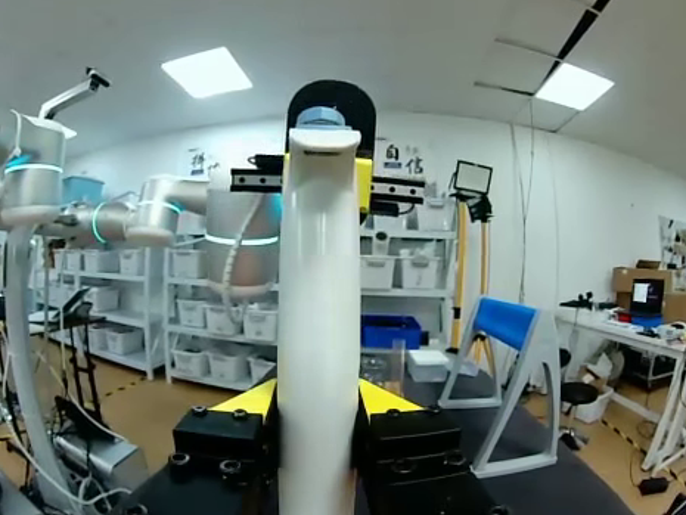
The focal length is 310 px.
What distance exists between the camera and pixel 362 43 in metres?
1.814

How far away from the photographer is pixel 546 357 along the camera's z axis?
0.365 m

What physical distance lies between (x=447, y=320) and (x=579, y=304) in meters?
1.186

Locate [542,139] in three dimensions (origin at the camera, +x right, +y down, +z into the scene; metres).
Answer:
(2.155, -1.272, 2.674)

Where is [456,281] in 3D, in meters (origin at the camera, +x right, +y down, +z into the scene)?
(0.785, 0.156, 2.048)

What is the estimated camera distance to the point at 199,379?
227.2 centimetres

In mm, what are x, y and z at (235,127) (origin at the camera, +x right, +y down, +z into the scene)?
(-1108, -1381, 2943)

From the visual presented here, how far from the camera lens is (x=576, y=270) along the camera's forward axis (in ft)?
8.416

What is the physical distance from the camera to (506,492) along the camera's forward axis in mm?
310

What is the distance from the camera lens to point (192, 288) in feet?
9.223

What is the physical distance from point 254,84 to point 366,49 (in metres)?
1.041

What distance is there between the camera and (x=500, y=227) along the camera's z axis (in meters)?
2.657

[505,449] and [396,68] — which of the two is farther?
[396,68]

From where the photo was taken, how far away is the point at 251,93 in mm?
2468

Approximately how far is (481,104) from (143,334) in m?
4.116

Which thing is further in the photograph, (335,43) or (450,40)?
(335,43)

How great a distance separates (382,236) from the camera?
6.885ft

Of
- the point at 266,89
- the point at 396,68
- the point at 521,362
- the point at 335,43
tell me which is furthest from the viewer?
the point at 266,89

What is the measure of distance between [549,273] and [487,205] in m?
1.194

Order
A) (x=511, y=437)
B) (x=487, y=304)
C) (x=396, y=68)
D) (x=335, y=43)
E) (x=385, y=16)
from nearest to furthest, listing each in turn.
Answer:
1. (x=511, y=437)
2. (x=487, y=304)
3. (x=385, y=16)
4. (x=335, y=43)
5. (x=396, y=68)

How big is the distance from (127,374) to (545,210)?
440.8 centimetres

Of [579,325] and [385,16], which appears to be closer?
[385,16]

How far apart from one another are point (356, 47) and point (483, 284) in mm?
1989
